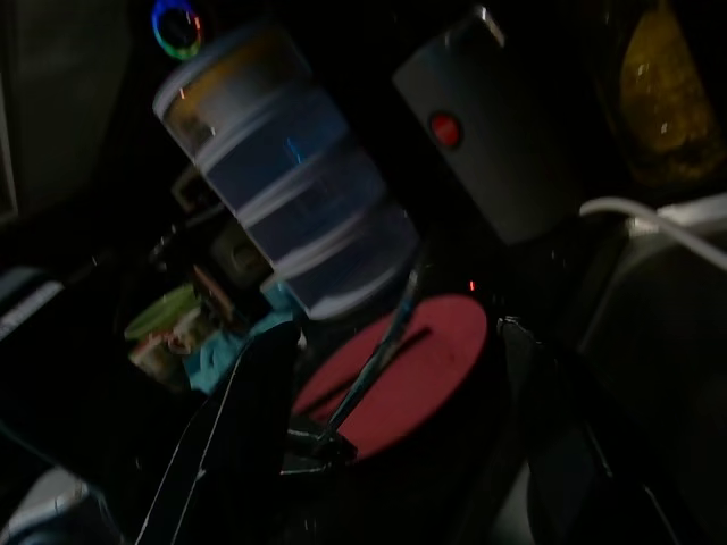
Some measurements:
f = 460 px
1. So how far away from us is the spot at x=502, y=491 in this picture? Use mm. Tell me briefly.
286 mm, roughly.
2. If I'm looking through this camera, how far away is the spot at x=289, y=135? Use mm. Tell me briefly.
The spot at x=289, y=135 sits about 621 mm away.
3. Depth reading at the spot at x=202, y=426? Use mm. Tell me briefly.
Somewhere near 72 mm.
